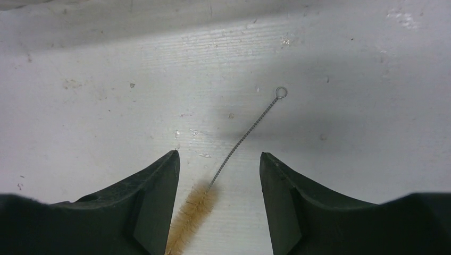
the brush at pixel x=194, y=211 less than 50 mm from the end effector fingertips
(yes/no) -> no
